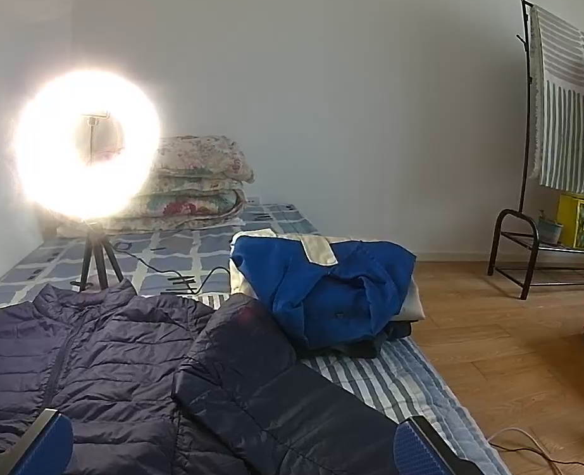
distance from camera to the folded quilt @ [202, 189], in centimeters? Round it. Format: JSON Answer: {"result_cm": 132}
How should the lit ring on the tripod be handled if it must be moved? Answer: Grasp the stand gently and mind the cable
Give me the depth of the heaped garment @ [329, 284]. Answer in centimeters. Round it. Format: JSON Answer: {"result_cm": 62}
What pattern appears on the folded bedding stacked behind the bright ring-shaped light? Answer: A floral pattern
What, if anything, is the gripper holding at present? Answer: The gripper does not appear to be holding anything.
